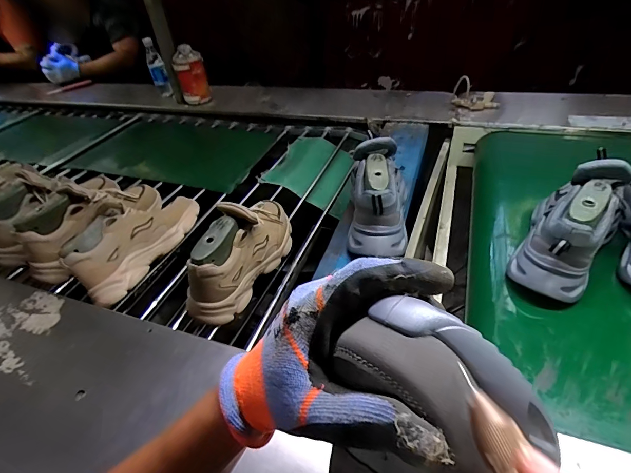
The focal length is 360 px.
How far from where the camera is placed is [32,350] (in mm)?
570

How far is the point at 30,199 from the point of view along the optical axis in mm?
753

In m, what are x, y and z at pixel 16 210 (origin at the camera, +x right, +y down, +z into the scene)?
(-0.642, -0.056, 0.765)

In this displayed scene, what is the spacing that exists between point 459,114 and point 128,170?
1000 mm

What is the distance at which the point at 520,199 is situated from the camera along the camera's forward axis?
79.6 centimetres

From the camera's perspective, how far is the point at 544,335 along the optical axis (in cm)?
51.3

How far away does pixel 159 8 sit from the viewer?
1.16m

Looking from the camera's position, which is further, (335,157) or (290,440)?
(335,157)

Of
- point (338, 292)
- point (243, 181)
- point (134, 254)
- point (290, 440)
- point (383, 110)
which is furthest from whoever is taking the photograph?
point (383, 110)

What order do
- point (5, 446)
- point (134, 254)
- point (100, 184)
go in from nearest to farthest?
point (5, 446) → point (134, 254) → point (100, 184)

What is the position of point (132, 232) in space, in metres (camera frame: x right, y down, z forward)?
(-0.357, -0.008, 0.695)

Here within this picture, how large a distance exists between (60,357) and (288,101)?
3.344 ft

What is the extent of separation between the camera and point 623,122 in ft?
3.04

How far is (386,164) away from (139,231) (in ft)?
1.63

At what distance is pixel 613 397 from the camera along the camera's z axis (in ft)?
1.43

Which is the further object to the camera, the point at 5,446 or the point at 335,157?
the point at 335,157

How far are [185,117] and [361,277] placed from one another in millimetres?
1312

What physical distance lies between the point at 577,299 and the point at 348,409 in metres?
0.54

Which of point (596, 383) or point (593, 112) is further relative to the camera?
point (593, 112)

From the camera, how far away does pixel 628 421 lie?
415 mm

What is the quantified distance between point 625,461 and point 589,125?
868mm

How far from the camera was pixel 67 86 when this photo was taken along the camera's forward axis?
1.50 m

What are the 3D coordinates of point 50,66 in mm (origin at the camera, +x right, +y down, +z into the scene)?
(-1115, -716, 1498)
